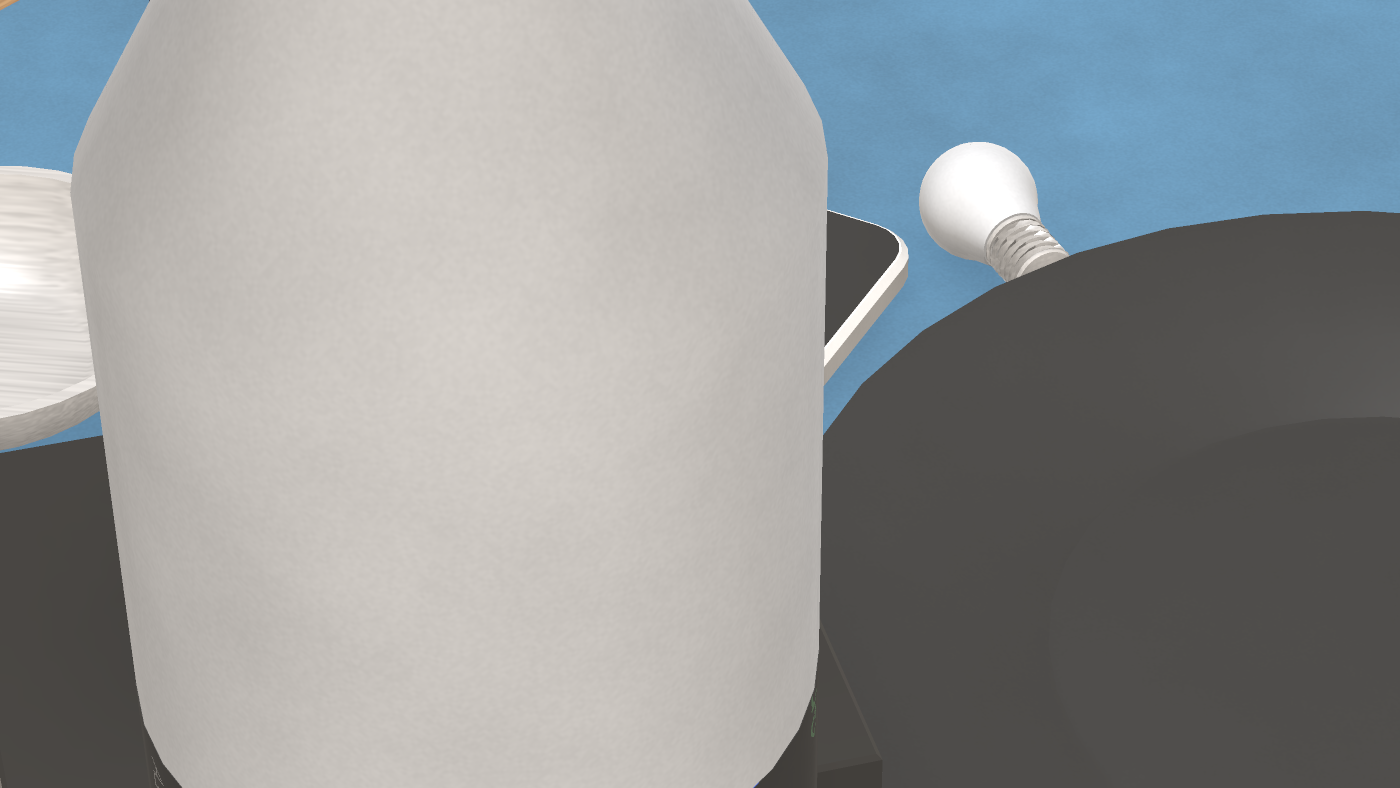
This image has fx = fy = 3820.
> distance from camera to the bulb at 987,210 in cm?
79.7
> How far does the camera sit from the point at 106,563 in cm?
63.9
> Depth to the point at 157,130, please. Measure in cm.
42.2
